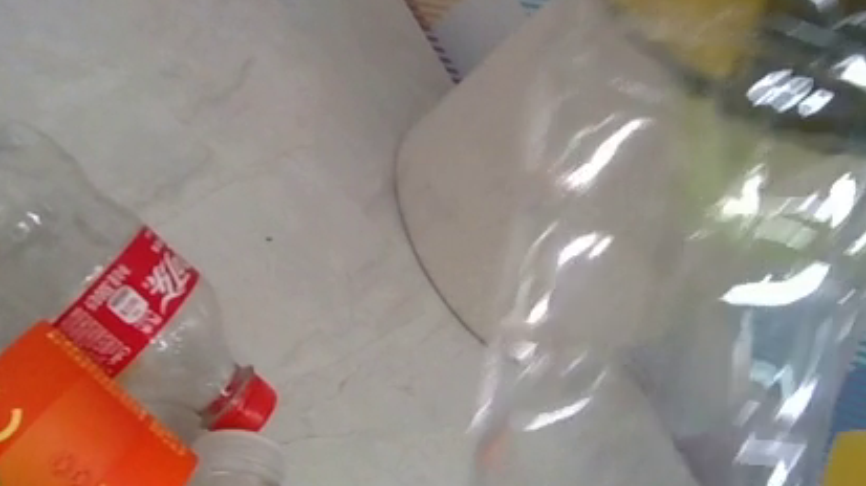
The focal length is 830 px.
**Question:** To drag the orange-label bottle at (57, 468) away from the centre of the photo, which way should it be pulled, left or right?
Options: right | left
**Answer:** left

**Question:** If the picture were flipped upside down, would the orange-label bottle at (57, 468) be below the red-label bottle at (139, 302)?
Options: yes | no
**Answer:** no

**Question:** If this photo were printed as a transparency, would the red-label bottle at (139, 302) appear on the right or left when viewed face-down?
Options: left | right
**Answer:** right

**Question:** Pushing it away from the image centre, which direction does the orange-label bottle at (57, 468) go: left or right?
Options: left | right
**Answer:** left

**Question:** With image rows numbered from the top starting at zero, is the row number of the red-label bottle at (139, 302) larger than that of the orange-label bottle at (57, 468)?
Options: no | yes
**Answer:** no

